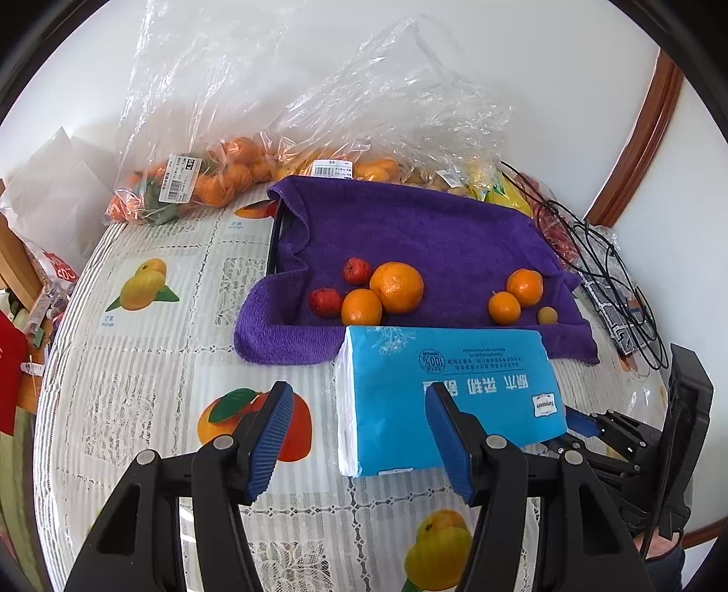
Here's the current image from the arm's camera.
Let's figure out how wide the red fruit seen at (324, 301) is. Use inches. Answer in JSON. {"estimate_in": 1.0}
